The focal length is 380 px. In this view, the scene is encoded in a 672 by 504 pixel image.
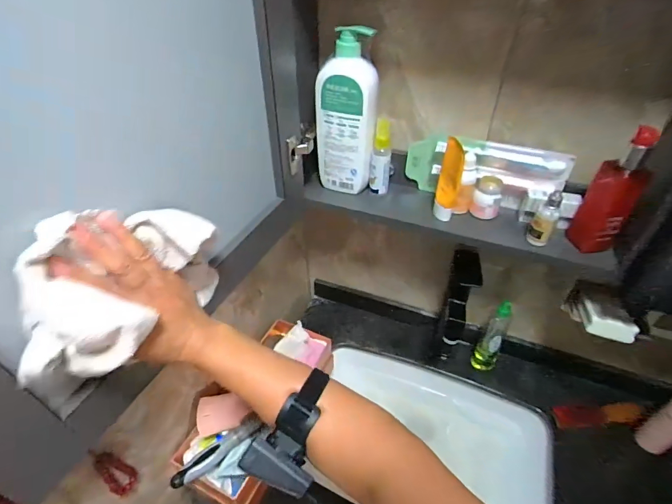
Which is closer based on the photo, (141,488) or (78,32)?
(78,32)

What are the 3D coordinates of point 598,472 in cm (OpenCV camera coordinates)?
(47.6, 40.0, 68.7)

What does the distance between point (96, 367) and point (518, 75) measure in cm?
60.7

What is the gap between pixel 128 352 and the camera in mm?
310

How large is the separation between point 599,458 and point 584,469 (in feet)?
0.15

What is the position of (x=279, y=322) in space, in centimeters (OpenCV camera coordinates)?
(-11.8, 14.9, 79.8)

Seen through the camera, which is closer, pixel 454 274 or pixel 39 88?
pixel 39 88

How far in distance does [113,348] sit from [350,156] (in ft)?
1.42

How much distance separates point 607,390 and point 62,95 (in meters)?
0.89

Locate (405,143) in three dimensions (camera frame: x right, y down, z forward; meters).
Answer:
(0.116, -0.182, 0.635)

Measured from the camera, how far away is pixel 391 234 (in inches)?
32.91

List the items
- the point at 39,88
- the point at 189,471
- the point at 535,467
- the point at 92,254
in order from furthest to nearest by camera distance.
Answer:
the point at 535,467
the point at 189,471
the point at 39,88
the point at 92,254

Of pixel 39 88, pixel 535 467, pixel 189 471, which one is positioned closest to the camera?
pixel 39 88

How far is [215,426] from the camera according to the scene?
60.3cm

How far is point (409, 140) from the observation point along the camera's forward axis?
63.1cm

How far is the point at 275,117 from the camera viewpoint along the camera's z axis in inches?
19.94

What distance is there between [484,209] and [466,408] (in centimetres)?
46.4

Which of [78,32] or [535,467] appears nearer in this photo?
[78,32]

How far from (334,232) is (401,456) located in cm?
60.7

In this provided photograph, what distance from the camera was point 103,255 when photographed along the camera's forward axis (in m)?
0.31

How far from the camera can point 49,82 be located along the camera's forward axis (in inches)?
14.93

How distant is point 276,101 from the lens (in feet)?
1.63

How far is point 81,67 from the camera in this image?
0.39 metres
